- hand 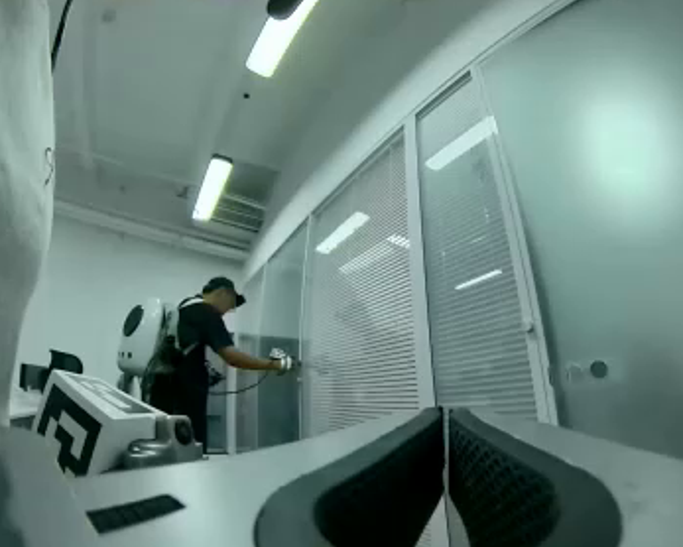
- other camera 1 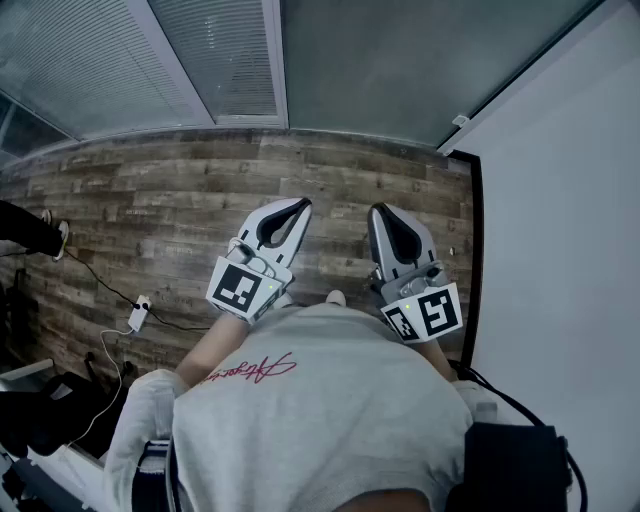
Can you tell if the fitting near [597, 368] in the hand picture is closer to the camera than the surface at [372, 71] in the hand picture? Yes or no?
yes
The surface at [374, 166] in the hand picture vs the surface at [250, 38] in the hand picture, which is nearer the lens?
surface at [374, 166] in the hand picture
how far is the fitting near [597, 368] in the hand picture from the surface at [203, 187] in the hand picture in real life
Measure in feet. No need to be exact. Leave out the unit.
11
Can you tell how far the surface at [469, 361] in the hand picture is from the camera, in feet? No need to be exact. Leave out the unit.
3
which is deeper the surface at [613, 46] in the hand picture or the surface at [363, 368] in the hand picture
surface at [363, 368] in the hand picture
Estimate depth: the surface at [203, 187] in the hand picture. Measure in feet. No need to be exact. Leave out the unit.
10
